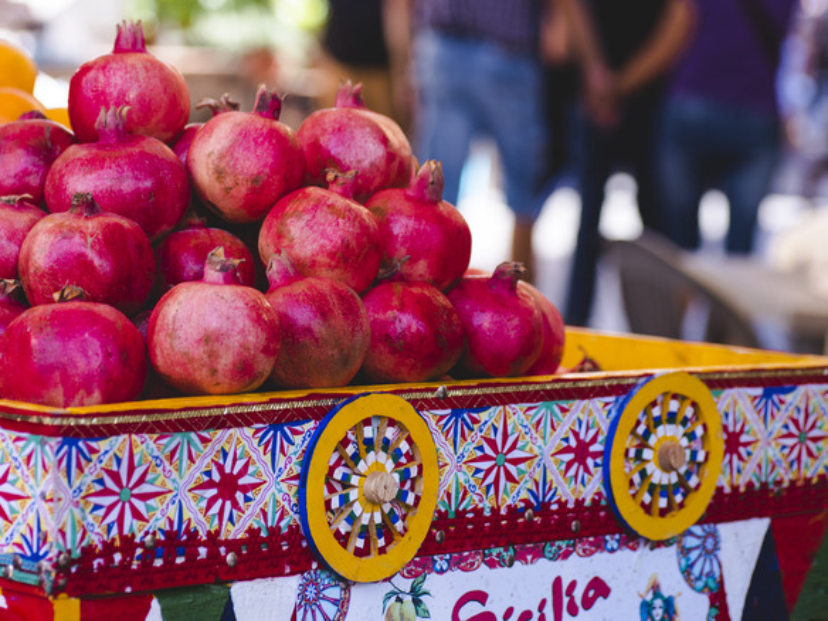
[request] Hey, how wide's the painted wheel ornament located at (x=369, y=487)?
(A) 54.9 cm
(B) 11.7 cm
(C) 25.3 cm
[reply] B
